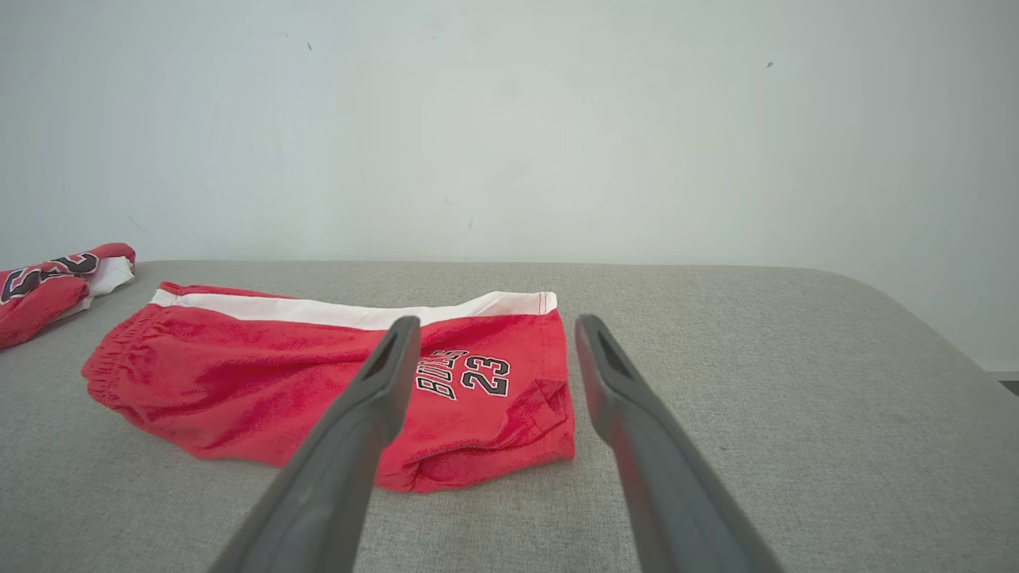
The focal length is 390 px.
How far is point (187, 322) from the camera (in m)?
0.241
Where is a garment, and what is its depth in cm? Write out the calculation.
Position in the image: (224, 368)
Edge pixels: (88, 381), (569, 394)
Apparent size = √((569 - 88)² + (394 - 381)²) = 481 px
Real size ≈ 27.9 cm
Depth = focal length · real size / apparent size = 390 · 27.9 / 481 = 22.6 cm
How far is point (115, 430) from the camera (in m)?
0.243
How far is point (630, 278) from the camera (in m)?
0.401
